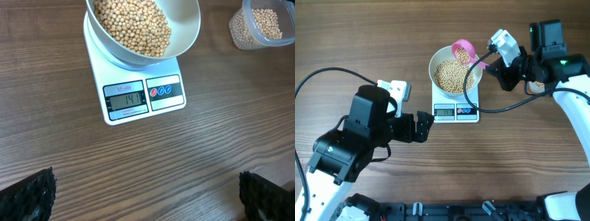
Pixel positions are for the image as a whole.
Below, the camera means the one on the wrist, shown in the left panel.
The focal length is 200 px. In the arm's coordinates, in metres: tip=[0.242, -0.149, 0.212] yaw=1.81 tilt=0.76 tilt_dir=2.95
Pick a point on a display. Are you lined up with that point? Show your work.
Display: at (126, 98)
Where the gripper would land if lowered straight down: (96, 162)
Error right in the picture: about 0.038 m
Error up in the picture: about 0.099 m
Picture right, in the arm's axes = (cos(yaw), sin(yaw)) = (cos(1.81), sin(1.81)) = (-0.237, 0.972)
Picture up, in the arm's axes = (-sin(yaw), cos(yaw)) = (-0.972, -0.237)
Move = error right * picture right + error up * picture up = 0.038 * (-0.237, 0.972) + 0.099 * (-0.972, -0.237) = (-0.105, 0.013) m
Target = tip + move = (0.242, -0.149) + (-0.105, 0.013) = (0.137, -0.136) m
Length of the move = sqrt((-0.105)^2 + 0.013^2) = 0.106 m
Lined up (within 0.02 m)? 0.106 >= 0.02, so no
